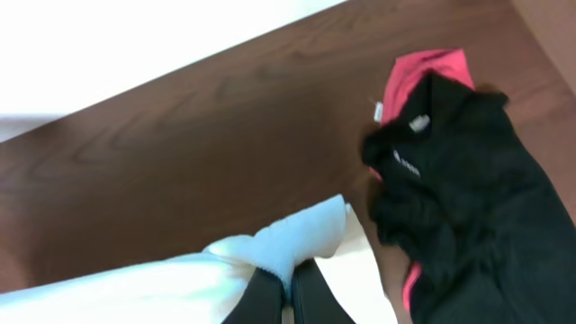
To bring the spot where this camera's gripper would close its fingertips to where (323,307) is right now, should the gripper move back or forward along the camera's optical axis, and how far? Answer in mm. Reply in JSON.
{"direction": "back", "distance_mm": 37}

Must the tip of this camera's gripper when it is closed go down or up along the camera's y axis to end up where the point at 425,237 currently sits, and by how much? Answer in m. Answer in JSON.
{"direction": "down", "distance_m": 0.074}

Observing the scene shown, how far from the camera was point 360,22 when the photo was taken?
54.9 cm

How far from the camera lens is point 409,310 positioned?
42.6cm

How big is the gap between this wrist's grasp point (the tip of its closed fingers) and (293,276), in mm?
23

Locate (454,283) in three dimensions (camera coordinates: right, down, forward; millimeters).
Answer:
(233, 168, 398)

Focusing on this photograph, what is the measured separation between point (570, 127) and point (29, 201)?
0.994 m

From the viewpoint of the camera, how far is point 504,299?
392 millimetres

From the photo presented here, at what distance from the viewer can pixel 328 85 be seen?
0.533 meters

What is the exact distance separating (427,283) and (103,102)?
0.699 meters

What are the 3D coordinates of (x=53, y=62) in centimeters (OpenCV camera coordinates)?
(-39.8, -16.9, 49.7)

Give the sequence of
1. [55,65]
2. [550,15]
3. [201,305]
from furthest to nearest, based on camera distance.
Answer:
[55,65] → [550,15] → [201,305]

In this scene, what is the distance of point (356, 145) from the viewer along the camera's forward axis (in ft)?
1.638

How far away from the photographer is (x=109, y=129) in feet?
1.988

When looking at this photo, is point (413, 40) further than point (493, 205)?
Yes

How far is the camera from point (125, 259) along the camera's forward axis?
1.757 feet

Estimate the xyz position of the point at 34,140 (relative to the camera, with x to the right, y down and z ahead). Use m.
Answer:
(-0.553, -0.044, 0.638)

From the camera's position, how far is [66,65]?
50.9cm

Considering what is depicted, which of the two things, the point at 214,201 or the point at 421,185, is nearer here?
the point at 421,185

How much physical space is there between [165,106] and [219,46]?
0.163 m

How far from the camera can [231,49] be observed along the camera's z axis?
1.938 ft

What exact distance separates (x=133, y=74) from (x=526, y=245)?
721mm

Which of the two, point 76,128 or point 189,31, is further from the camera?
point 76,128

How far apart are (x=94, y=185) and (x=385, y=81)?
0.595 meters

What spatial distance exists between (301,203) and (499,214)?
286 mm

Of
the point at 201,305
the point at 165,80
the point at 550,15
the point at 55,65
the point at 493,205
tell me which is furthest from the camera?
the point at 165,80

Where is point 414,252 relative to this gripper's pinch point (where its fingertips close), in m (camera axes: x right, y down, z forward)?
(0.182, 0.095, 0.316)
